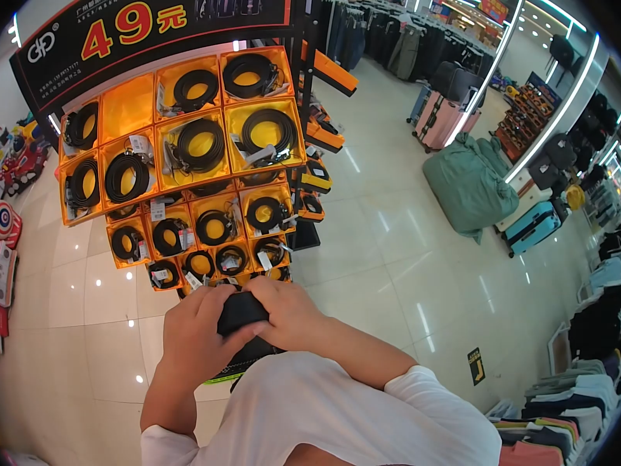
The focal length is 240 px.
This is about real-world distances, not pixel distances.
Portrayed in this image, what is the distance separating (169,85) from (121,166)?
0.216 meters

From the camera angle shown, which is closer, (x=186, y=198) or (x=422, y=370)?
(x=422, y=370)

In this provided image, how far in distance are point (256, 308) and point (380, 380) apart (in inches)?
8.96

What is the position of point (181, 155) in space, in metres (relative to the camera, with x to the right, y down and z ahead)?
(-0.255, -0.157, 0.407)

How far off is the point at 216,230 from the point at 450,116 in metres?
2.342

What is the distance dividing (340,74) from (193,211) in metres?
0.628

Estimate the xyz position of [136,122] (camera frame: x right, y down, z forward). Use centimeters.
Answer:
(-39.9, -26.6, 39.8)

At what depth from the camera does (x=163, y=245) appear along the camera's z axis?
2.087 feet

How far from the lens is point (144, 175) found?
1.326ft

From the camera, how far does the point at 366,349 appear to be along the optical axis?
308mm

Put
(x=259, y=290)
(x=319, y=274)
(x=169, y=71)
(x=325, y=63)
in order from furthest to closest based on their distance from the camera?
1. (x=319, y=274)
2. (x=325, y=63)
3. (x=169, y=71)
4. (x=259, y=290)

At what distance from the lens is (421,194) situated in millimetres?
1898

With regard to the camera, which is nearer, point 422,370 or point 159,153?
point 422,370

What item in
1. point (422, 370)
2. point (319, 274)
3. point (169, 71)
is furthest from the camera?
point (319, 274)

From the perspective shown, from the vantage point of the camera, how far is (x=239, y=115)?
0.441 m

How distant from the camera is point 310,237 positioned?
164.4cm

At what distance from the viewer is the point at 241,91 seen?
0.438 metres

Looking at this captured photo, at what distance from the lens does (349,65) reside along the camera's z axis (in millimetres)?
2877

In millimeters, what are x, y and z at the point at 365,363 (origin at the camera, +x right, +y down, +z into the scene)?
(82, 190, 306)

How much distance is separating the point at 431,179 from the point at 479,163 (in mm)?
516

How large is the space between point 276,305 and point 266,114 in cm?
37.3

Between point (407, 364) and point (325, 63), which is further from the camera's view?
point (325, 63)

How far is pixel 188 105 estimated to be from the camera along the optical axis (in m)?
0.392
